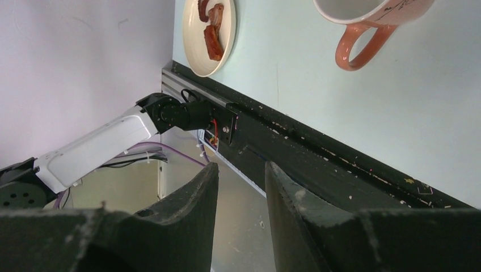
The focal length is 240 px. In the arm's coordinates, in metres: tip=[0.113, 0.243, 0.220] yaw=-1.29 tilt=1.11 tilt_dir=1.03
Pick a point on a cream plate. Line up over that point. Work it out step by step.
Cream plate: at (204, 66)
Where the gripper would land: (393, 134)
Gap right in the image: about -0.387 m
Gap up in the image: about 0.106 m
Image right, in the arm's axes = (cos(yaw), sin(yaw)) = (cos(-1.29), sin(-1.29)) = (0.277, -0.961)
Image up, in the arm's axes = (-sin(yaw), cos(yaw)) = (0.961, 0.277)
Move = gap right * image right + gap up * image up = -0.387 * (0.277, -0.961) + 0.106 * (0.961, 0.277) = (-0.005, 0.401) m
Target = tip + move = (0.113, 0.243) + (-0.005, 0.401) = (0.108, 0.644) m
Distance to move = sqrt((-0.005)^2 + 0.401^2) = 0.401 m
Lined up already (within 0.02 m)? 0.401 >= 0.02, so no
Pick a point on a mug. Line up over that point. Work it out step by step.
Mug: at (386, 17)
Where the gripper would land: (393, 134)
Gap right in the image: about 0.021 m (measured parallel to the ground, though from here the point appears left of the landing spot)
Gap up in the image: about 0.102 m
Image right, in the arm's axes = (cos(yaw), sin(yaw)) = (cos(-1.29), sin(-1.29)) = (0.277, -0.961)
Image up, in the arm's axes = (-sin(yaw), cos(yaw)) = (0.961, 0.277)
Move = gap right * image right + gap up * image up = 0.021 * (0.277, -0.961) + 0.102 * (0.961, 0.277) = (0.104, 0.008) m
Target = tip + move = (0.113, 0.243) + (0.104, 0.008) = (0.217, 0.251) m
Distance to move = sqrt(0.104^2 + 0.008^2) = 0.104 m
Lined up already (within 0.02 m)? 0.104 >= 0.02, so no
